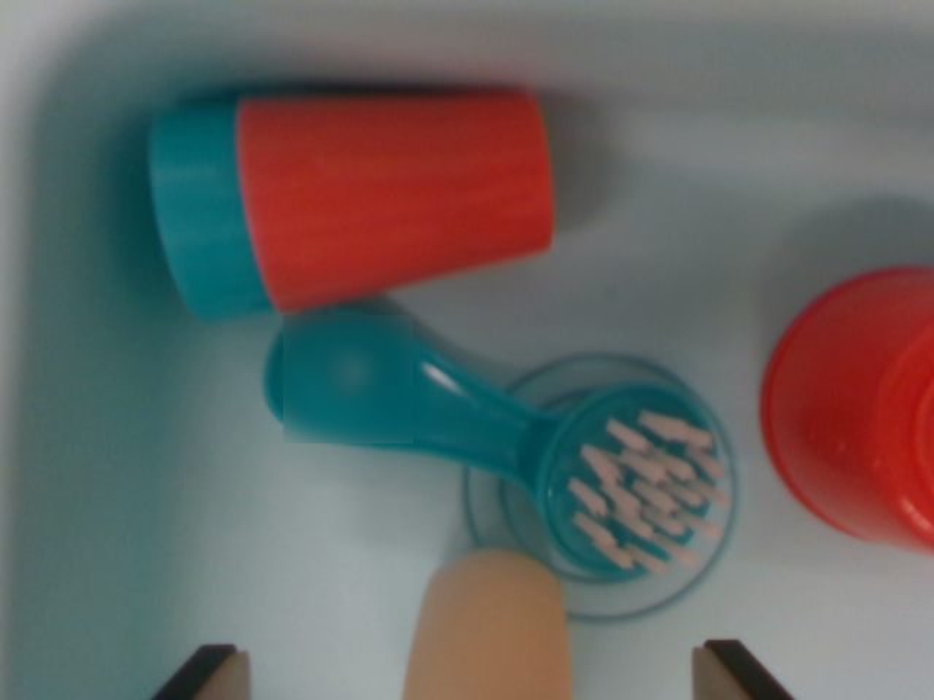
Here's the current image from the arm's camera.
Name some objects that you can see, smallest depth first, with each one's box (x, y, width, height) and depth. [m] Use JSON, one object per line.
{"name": "orange plastic object", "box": [403, 550, 169, 150], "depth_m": 0.155}
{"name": "orange plastic object", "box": [238, 92, 315, 220], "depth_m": 0.157}
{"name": "red cup", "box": [760, 268, 174, 283], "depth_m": 0.159}
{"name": "teal brush", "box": [267, 314, 464, 265], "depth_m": 0.176}
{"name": "clear glass", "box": [463, 354, 274, 267], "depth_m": 0.196}

